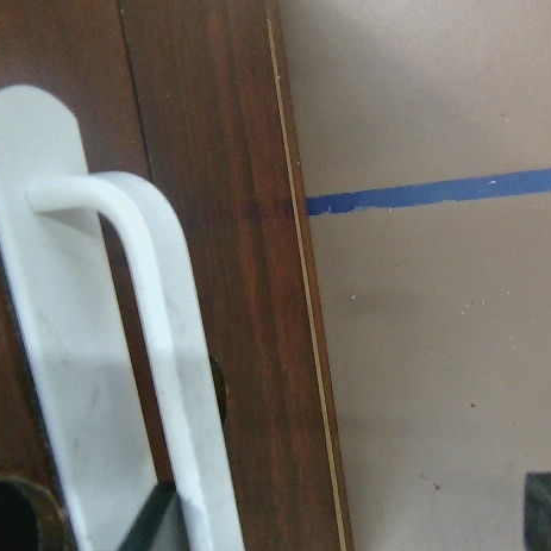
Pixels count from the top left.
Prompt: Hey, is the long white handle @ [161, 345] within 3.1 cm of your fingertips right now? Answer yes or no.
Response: no

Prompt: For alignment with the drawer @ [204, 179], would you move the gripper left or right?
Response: left

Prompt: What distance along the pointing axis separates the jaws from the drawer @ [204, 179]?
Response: 5.0 cm

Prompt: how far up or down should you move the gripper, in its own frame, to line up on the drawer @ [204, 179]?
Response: 9.4 cm up

